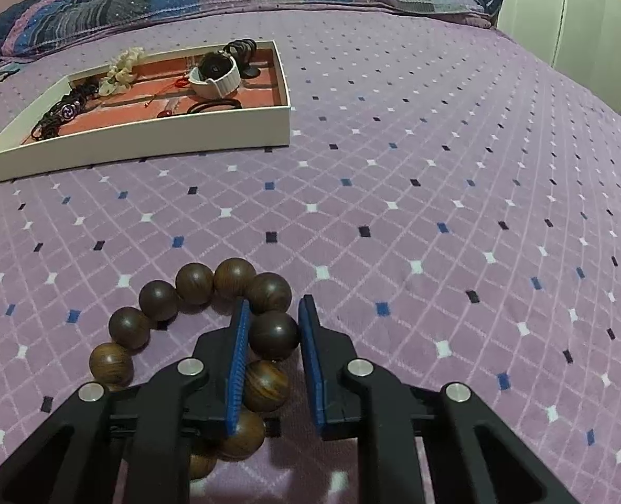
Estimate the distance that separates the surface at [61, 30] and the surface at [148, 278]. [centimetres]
About 119.9 centimetres.
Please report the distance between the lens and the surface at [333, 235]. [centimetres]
Estimated at 18.5 centimetres.
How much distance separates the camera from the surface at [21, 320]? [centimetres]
I'd estimate 12.7 centimetres.
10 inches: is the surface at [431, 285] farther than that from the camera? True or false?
false
